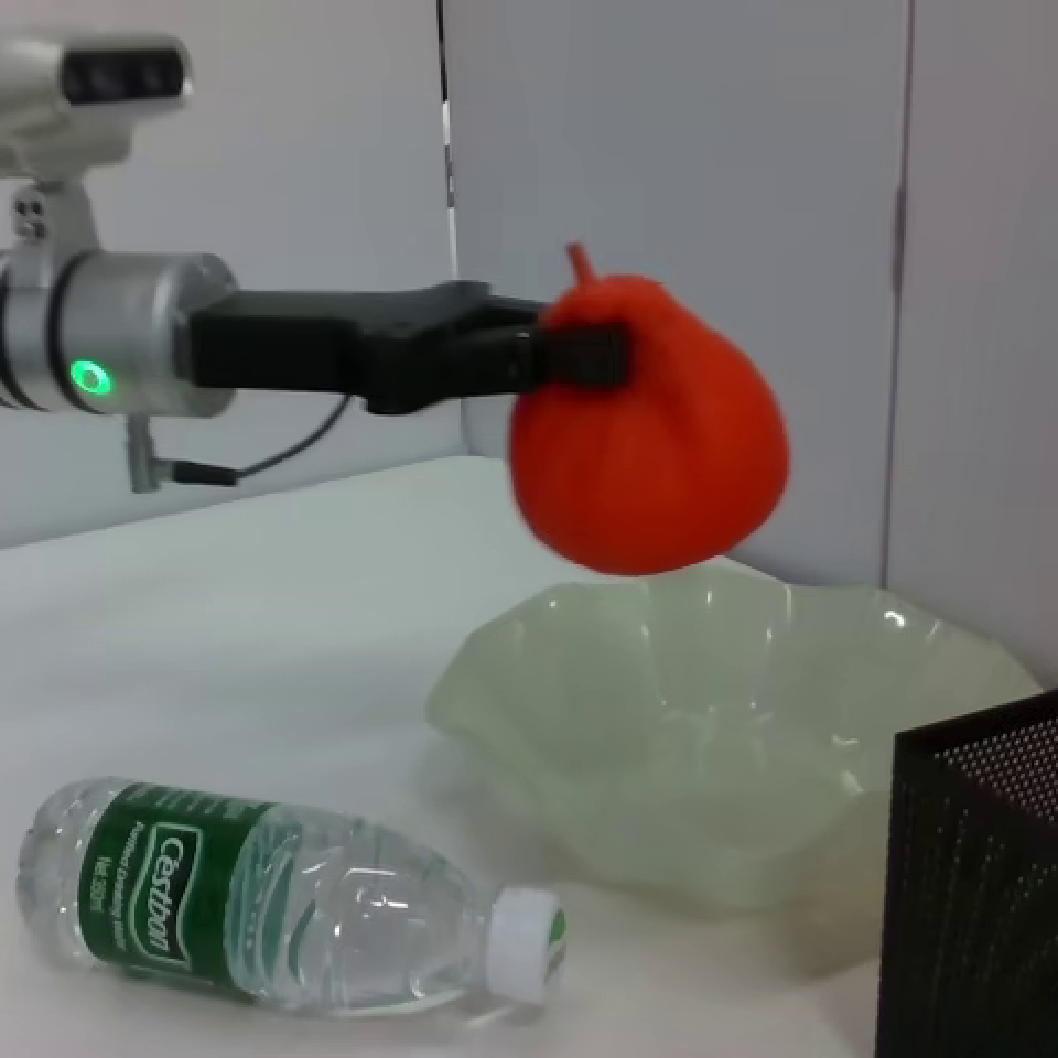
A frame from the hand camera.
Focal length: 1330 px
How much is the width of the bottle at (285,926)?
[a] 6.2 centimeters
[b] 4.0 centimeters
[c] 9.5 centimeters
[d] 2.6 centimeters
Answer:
a
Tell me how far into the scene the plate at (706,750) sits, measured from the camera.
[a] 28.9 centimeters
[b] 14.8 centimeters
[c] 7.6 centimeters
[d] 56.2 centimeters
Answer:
d
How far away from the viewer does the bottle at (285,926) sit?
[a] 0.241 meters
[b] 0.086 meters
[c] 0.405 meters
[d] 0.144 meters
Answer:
c
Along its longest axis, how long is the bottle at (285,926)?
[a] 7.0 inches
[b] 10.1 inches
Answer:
a
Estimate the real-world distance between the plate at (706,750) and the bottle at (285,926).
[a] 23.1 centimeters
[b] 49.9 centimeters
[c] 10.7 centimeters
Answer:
a
